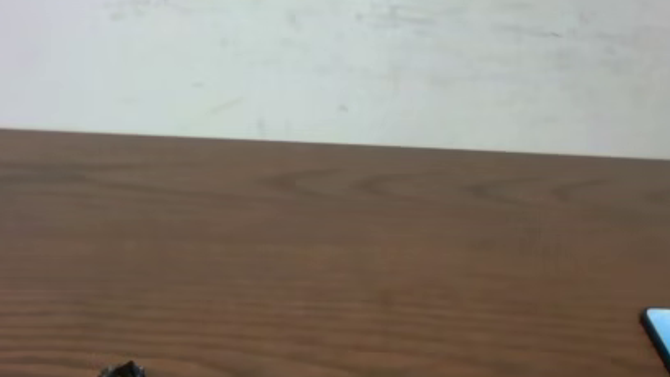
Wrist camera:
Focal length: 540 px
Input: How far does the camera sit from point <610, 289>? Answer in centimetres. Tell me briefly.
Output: The depth is 39.7 centimeters.
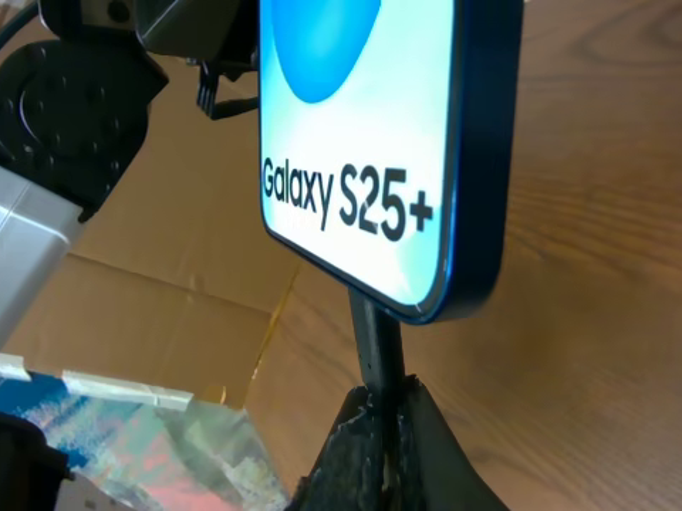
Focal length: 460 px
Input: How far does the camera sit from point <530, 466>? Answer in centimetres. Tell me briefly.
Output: The depth is 38.7 centimeters.
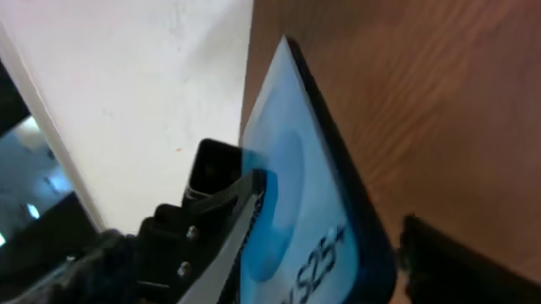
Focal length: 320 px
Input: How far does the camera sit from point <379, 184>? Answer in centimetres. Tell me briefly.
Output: The depth is 48.2 centimeters.
